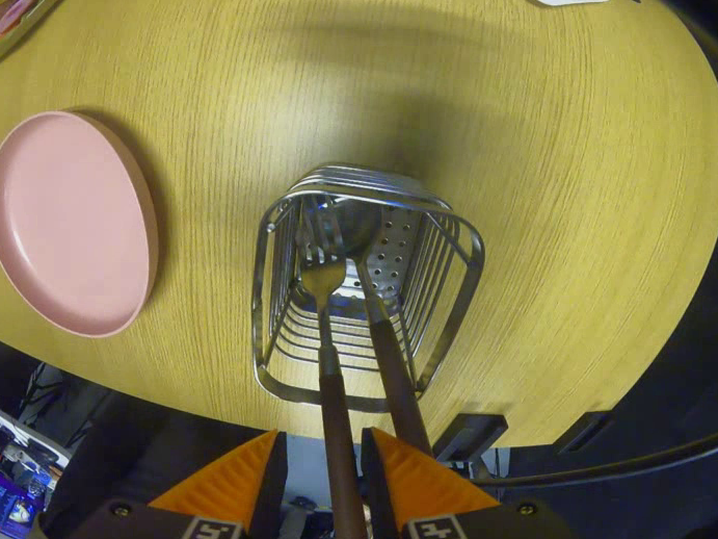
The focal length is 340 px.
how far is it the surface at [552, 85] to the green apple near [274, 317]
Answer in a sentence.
There isn't a green apple in this view.
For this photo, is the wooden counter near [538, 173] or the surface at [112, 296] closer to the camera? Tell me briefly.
The wooden counter near [538, 173], it seems.
